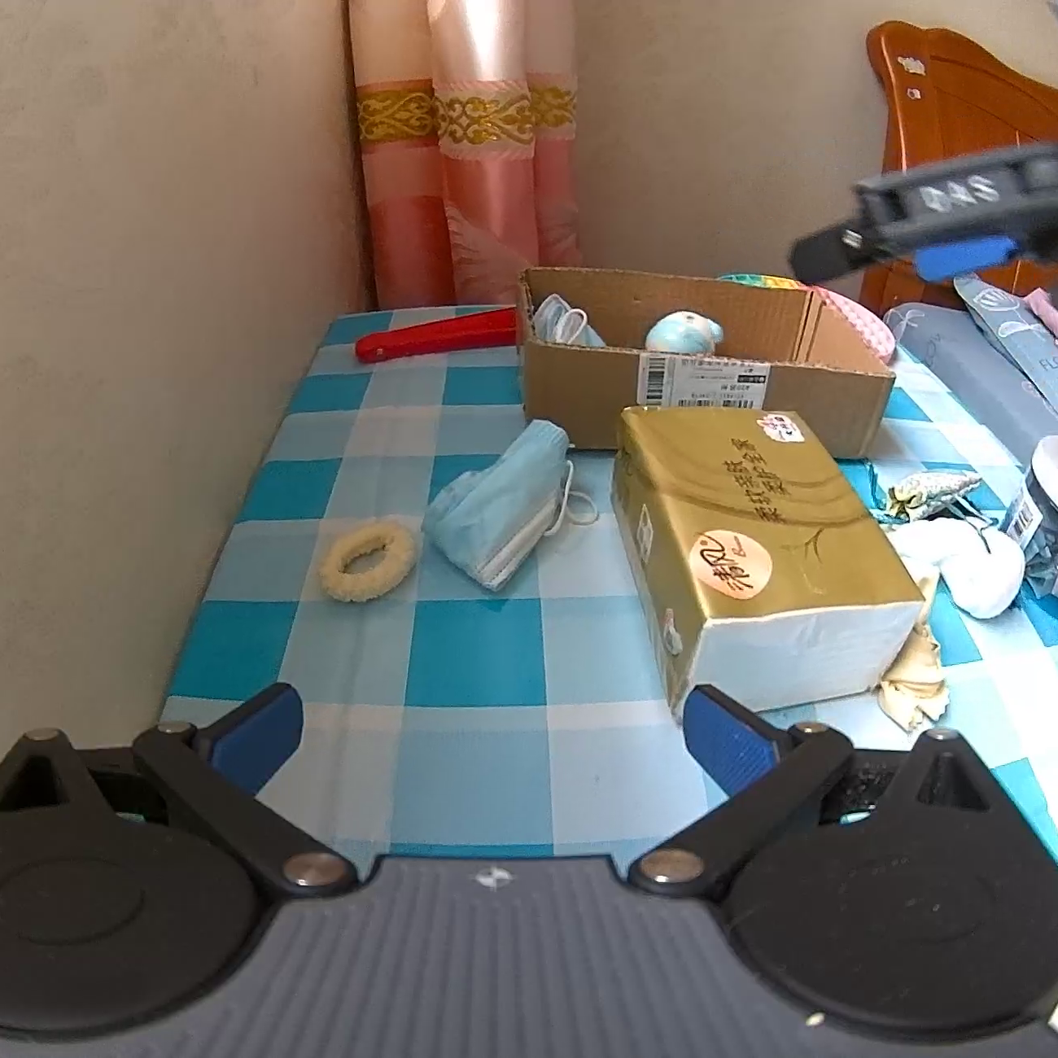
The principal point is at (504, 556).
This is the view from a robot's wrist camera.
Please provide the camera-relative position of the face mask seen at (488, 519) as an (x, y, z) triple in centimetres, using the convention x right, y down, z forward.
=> (-0.2, -1.3, 27.2)
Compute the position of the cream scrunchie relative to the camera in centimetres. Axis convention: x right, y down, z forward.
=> (-4.9, -0.5, 28.1)
